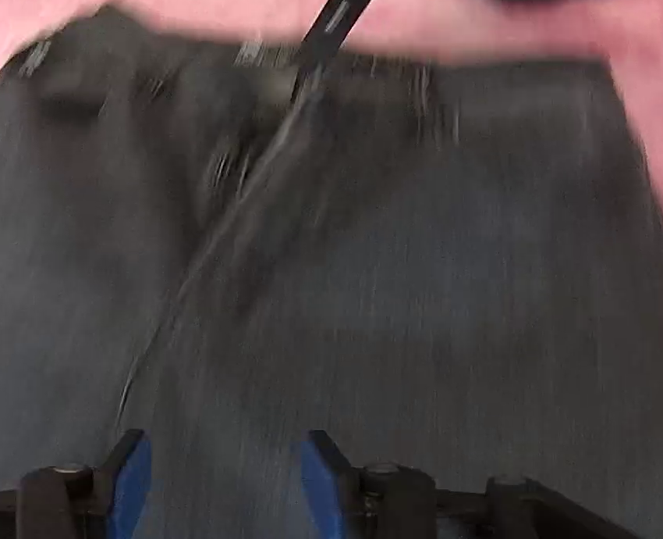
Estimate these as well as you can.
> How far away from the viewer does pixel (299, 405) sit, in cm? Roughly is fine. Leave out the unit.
21
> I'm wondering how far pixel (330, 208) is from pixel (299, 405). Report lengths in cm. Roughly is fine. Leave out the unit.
9
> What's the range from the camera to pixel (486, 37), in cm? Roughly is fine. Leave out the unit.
34
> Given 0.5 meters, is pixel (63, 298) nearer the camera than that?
yes
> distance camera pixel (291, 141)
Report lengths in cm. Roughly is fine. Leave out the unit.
28
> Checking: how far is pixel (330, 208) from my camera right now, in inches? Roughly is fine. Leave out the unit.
10
